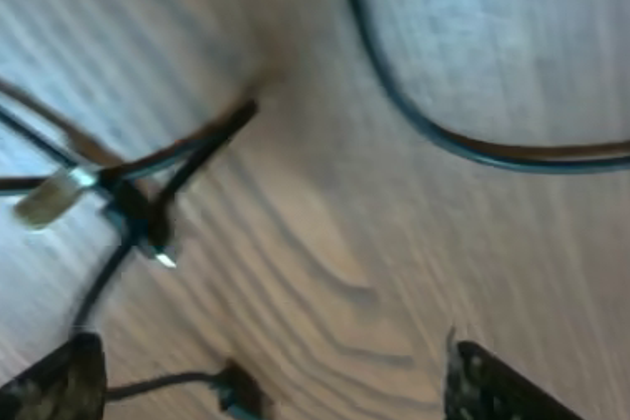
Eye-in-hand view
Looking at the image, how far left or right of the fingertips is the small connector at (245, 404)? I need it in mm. 14 millimeters to the left.
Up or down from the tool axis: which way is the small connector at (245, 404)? Down.
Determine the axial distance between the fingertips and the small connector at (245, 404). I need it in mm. About 74 millimeters.
